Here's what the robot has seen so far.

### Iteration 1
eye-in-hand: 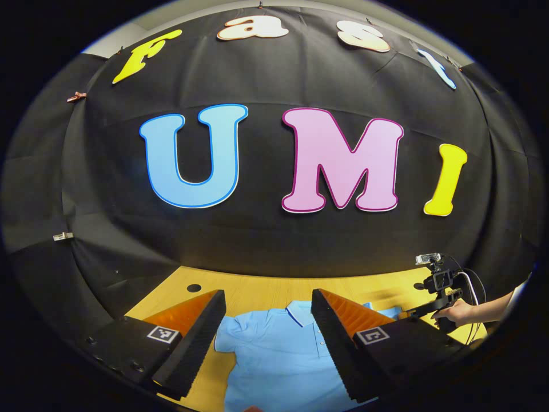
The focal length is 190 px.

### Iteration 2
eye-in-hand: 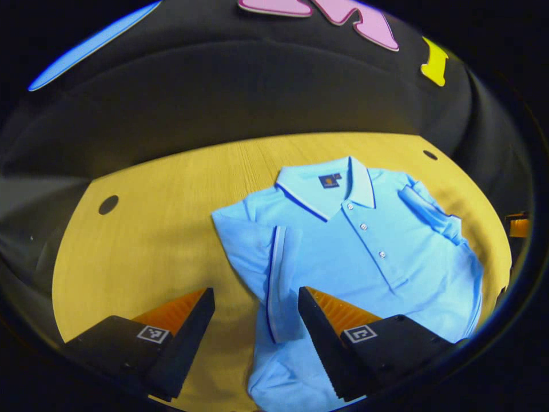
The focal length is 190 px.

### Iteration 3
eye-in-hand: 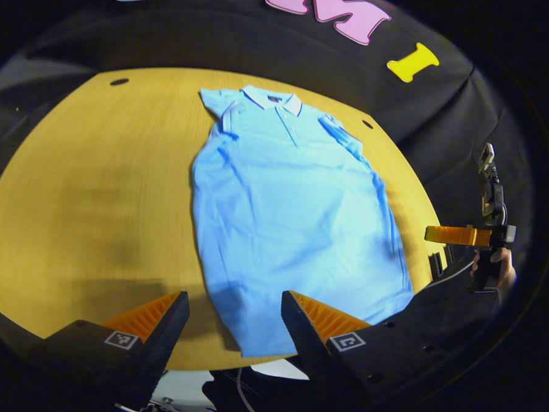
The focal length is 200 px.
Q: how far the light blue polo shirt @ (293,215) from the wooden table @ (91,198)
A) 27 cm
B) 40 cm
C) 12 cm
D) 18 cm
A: A
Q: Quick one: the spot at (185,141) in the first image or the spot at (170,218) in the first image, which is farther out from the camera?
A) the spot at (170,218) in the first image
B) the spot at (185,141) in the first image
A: A
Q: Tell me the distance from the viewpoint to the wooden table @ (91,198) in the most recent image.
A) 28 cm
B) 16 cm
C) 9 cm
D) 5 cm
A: B
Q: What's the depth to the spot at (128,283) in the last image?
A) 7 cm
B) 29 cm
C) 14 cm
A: C
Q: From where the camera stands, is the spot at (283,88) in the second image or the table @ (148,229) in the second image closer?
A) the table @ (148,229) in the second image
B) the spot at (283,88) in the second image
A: A
